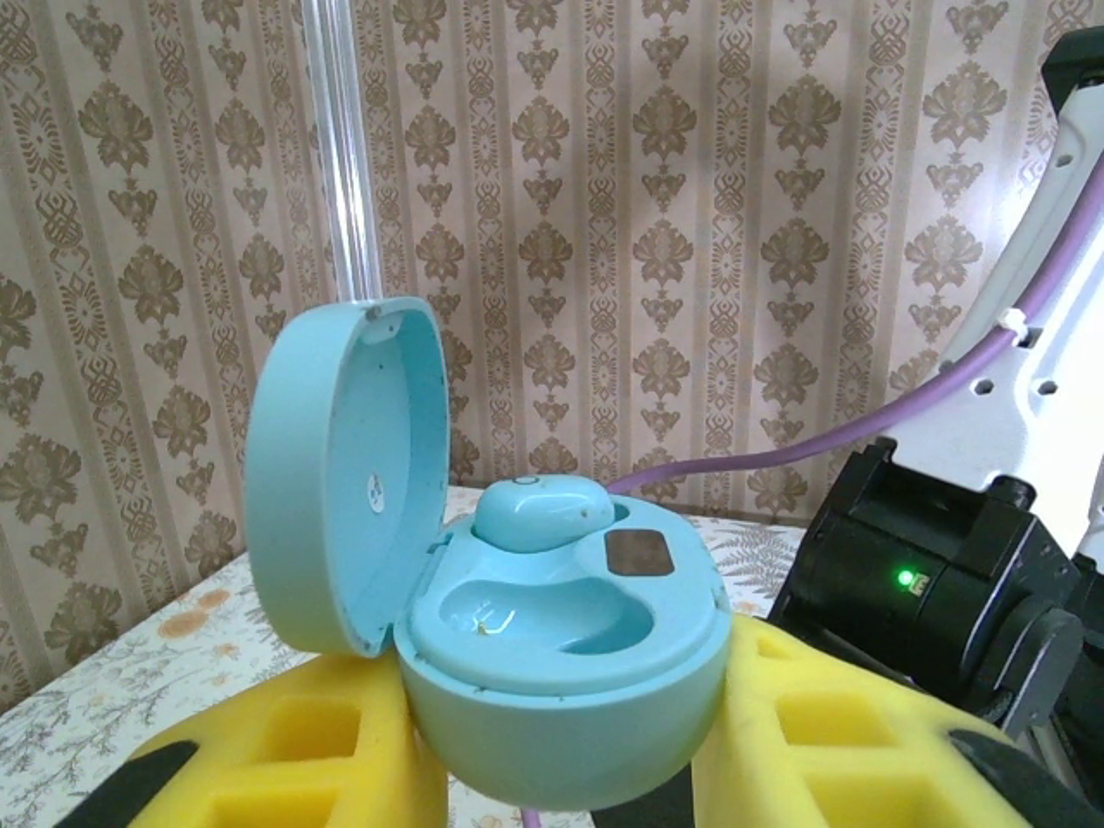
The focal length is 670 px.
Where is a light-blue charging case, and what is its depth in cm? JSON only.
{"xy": [558, 621], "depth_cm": 8.1}
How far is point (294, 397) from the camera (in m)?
0.061
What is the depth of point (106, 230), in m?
0.576
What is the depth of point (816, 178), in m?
0.684
